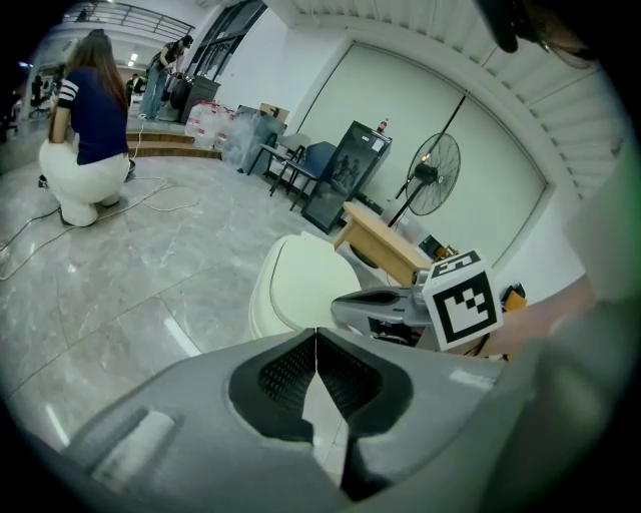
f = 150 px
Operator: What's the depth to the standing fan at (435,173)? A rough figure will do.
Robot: 106 cm
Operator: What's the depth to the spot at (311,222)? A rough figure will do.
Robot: 155 cm
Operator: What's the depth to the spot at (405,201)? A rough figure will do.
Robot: 173 cm
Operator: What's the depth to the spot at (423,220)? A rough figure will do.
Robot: 172 cm
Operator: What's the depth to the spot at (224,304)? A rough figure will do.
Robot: 52 cm
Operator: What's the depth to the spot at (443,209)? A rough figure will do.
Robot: 157 cm
